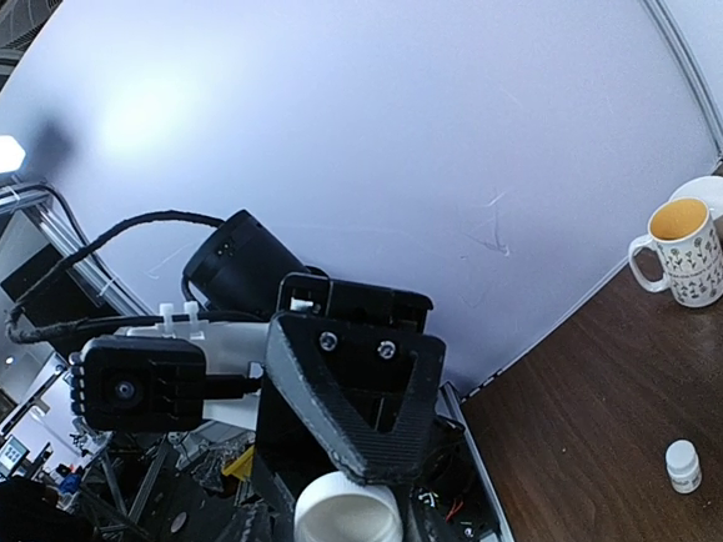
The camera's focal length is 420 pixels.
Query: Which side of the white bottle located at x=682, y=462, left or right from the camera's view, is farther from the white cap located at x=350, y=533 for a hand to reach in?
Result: Right
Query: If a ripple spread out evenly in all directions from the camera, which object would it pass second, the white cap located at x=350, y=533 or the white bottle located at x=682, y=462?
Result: The white bottle
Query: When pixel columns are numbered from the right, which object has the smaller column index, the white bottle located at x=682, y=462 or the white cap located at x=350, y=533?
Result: The white bottle
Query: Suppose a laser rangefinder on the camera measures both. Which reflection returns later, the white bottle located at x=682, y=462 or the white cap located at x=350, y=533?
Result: The white bottle
